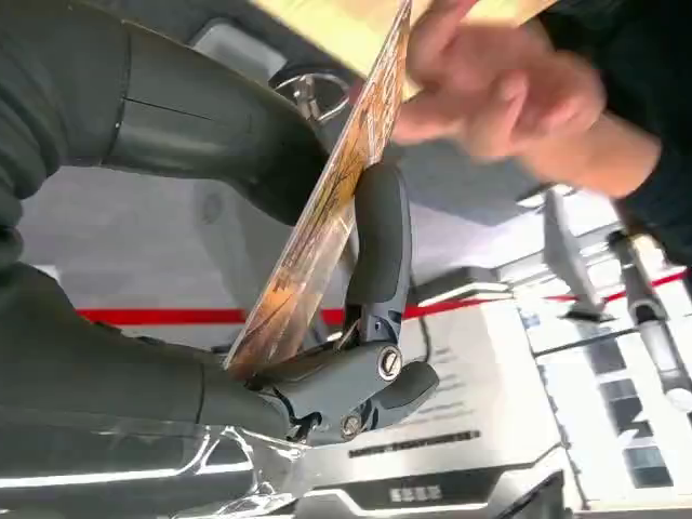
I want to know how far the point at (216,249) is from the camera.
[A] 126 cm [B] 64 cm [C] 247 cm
A
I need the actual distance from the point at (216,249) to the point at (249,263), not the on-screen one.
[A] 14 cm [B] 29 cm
A
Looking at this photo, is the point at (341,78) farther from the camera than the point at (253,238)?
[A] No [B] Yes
B
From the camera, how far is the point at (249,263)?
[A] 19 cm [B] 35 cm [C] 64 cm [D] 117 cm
D
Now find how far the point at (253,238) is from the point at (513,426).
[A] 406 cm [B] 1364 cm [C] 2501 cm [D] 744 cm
A
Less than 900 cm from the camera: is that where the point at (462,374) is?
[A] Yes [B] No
A
